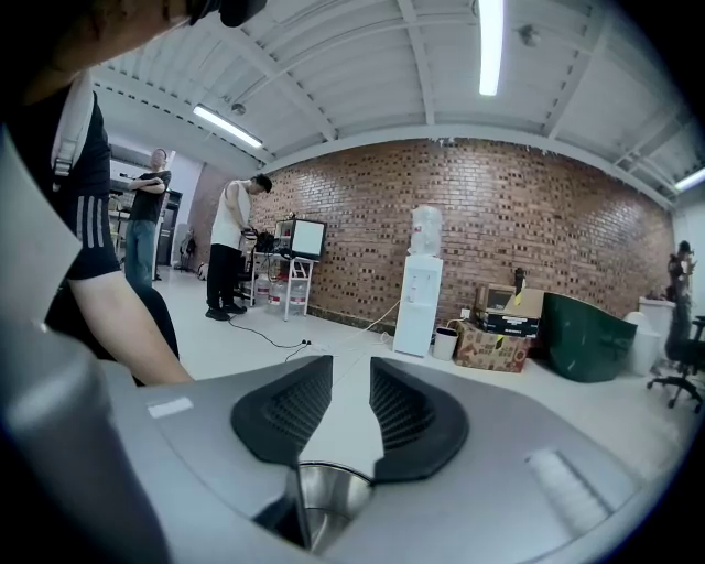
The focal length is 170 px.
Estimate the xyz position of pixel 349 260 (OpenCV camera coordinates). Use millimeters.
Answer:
(-33, -195, 2023)

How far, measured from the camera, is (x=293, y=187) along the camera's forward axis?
245.6 centimetres

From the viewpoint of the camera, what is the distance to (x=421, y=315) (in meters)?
1.29

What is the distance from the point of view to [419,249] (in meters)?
1.36

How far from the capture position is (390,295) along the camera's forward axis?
1.81m

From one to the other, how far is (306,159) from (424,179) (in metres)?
1.94

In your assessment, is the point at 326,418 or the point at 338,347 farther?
the point at 338,347

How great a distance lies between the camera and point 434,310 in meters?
1.25

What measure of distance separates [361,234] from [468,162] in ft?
5.06

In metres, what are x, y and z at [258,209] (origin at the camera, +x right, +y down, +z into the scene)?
(-1.816, -1.285, 2.832)

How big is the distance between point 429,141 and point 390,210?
1.08m

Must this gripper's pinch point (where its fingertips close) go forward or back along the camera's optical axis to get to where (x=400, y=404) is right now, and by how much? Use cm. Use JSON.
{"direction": "back", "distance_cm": 3.5}

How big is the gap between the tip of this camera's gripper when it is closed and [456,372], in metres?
1.38

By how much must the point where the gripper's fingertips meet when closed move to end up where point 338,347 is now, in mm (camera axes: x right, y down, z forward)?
(-111, 558, 1249)

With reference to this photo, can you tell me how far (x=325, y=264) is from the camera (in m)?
2.17

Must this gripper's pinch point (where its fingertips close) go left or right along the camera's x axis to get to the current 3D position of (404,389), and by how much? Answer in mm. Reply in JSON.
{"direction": "right", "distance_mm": 33}

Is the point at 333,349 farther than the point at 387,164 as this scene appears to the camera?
No

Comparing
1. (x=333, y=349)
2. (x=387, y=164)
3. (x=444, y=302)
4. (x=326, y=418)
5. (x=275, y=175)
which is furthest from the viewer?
(x=275, y=175)

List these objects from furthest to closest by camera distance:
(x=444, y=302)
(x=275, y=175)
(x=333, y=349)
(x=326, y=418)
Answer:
(x=275, y=175), (x=444, y=302), (x=333, y=349), (x=326, y=418)

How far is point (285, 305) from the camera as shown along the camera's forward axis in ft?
6.11

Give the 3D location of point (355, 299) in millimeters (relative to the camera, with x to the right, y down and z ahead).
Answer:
(34, 274, 1986)

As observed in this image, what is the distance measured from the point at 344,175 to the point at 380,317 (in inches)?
75.63

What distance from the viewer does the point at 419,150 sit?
1672 mm

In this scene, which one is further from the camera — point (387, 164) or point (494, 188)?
point (387, 164)

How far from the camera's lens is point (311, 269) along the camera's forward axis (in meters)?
2.11

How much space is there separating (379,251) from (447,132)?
1.80m

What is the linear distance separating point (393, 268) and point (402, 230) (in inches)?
16.88
